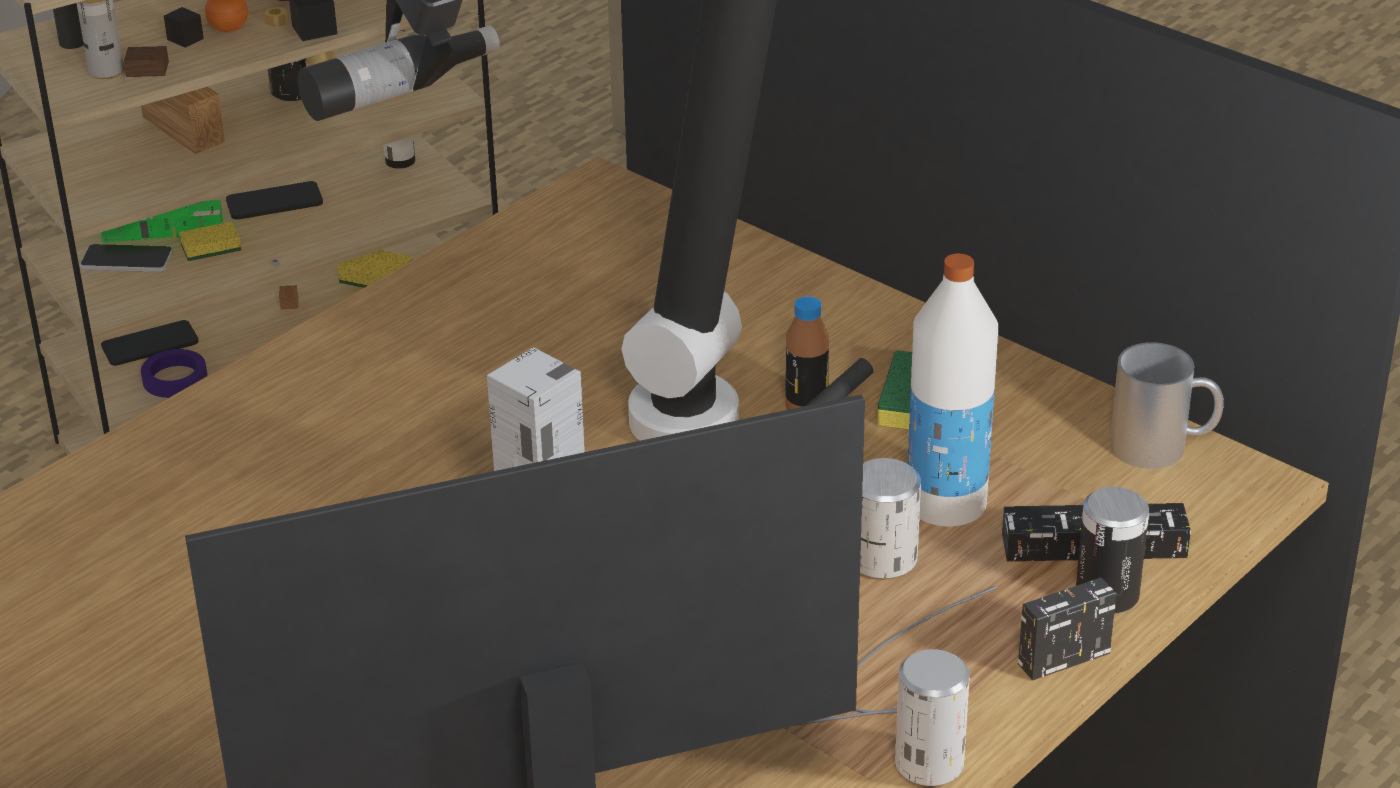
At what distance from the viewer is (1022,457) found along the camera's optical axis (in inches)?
112.19

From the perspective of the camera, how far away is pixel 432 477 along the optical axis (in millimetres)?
2835

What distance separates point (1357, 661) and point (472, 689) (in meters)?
2.153

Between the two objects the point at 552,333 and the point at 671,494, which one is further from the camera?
the point at 552,333

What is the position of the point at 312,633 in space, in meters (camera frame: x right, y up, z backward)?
(-0.312, -0.193, -2.050)

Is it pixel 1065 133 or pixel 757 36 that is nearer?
pixel 757 36

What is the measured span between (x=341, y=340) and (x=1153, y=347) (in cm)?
96.3

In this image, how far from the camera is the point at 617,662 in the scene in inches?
85.62

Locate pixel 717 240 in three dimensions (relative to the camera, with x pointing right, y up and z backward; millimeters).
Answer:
(19, 164, -2714)

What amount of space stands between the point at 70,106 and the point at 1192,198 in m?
1.778

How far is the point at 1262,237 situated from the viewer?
279.9 centimetres

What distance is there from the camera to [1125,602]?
103.01 inches

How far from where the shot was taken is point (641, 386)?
2.911m

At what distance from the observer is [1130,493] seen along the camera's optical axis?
259.4 centimetres

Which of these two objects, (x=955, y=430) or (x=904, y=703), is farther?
(x=955, y=430)

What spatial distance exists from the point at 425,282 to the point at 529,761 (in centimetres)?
109.5

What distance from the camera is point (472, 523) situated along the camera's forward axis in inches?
80.33
